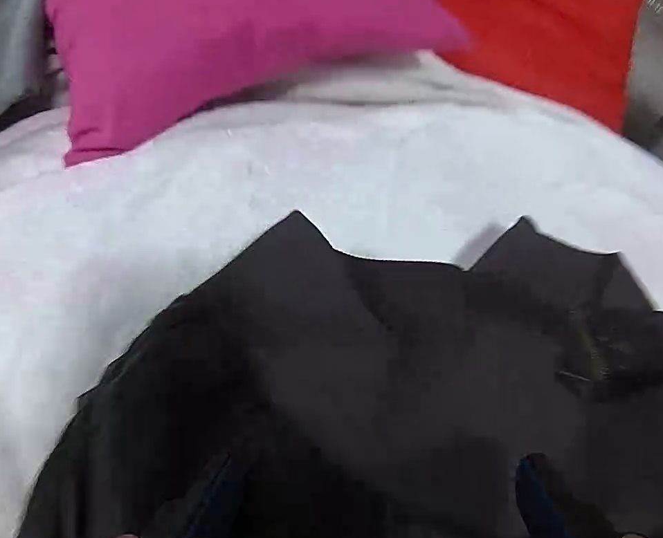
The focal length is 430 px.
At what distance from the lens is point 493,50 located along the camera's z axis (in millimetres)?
578

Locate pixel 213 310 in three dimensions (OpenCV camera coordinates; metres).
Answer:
(-0.053, 0.017, 0.185)

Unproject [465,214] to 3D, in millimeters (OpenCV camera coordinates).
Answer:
(101, -44, 313)

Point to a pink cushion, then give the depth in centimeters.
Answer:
(223, 11), 29.1 centimeters

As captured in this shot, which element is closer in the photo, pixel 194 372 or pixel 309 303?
pixel 194 372

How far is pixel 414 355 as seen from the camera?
18.1 centimetres

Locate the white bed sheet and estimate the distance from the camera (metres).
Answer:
[29,301], 0.207 metres

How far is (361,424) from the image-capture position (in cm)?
15.2

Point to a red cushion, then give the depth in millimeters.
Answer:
(542, 16), 572 millimeters

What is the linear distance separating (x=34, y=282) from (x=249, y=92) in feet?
0.856

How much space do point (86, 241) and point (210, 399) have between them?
0.163 metres

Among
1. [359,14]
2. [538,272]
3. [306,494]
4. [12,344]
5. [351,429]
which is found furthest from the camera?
[359,14]

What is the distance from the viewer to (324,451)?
140 millimetres

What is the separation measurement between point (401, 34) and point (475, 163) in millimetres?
140

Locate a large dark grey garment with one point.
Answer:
[445,356]

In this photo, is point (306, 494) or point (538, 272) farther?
point (538, 272)

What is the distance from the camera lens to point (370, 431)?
0.150 meters

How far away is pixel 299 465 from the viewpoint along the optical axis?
0.439 feet

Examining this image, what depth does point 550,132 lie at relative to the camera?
456 millimetres

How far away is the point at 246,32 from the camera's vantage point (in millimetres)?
297

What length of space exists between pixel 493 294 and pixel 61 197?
0.301 m
